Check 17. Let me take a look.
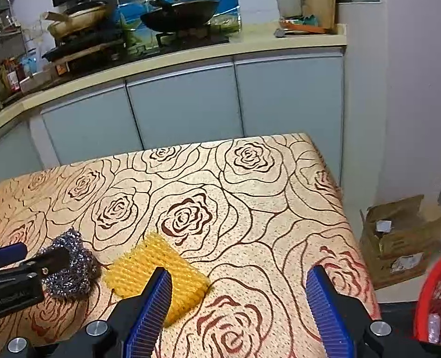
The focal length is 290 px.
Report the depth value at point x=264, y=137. 17.2 inches.
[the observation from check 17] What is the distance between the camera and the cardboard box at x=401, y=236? 30.0 inches.
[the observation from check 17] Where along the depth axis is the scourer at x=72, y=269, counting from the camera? 8.9 inches.
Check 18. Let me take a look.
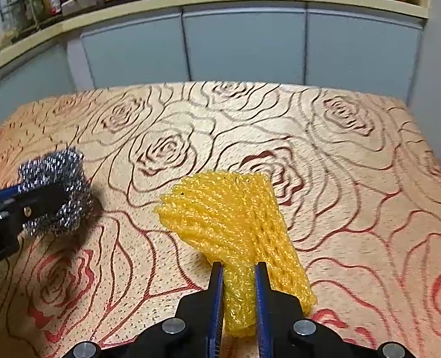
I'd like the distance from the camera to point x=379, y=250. 6.2 inches.
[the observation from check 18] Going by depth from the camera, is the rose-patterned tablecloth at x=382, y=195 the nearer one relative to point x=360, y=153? Yes.
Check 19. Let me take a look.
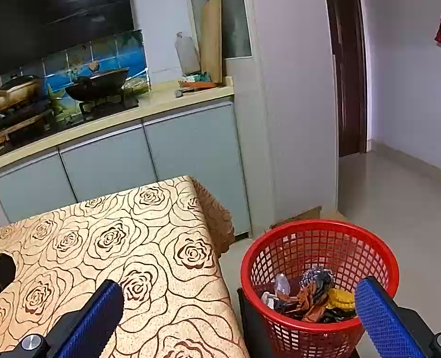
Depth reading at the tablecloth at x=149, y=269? 15.0 inches.
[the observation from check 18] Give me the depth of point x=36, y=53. 27.9 inches.
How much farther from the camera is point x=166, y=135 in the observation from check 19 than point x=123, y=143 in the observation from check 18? 34.1 inches.
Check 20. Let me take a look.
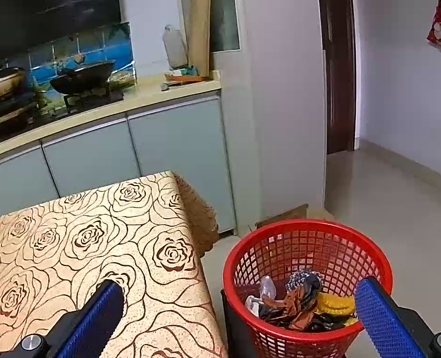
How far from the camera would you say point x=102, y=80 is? 47.4 inches.
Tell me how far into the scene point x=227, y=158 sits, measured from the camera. 50.4 inches.
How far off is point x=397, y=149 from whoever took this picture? 76.0 inches.
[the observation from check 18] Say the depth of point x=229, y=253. 4.7 inches.
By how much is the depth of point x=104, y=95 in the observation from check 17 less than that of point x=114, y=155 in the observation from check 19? 7.9 inches.
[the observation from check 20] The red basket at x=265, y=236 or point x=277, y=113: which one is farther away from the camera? Point x=277, y=113.
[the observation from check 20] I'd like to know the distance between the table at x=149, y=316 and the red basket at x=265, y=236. 7.9 inches.
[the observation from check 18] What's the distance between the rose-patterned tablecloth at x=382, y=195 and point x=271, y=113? 5.9 inches.
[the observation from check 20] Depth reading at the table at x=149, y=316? 11.1 inches.
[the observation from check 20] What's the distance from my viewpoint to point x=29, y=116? 43.1 inches.
